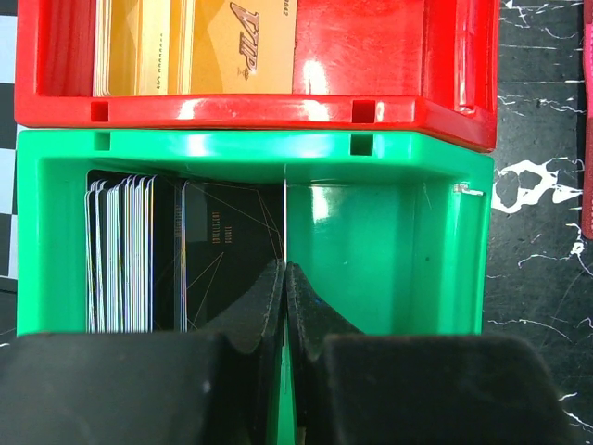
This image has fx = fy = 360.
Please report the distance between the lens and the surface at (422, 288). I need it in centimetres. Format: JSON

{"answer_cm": 16.4}

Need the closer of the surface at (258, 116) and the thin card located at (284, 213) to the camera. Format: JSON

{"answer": "surface at (258, 116)"}

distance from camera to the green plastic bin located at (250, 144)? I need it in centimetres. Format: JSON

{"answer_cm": 11.7}

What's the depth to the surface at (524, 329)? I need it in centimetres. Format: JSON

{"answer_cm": 18.0}

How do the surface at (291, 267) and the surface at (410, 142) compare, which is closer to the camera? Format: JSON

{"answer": "surface at (410, 142)"}

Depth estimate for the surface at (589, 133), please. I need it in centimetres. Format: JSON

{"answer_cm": 16.8}

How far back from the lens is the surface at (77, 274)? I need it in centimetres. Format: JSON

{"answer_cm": 14.8}

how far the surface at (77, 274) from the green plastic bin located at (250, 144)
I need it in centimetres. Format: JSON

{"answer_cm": 9.3}

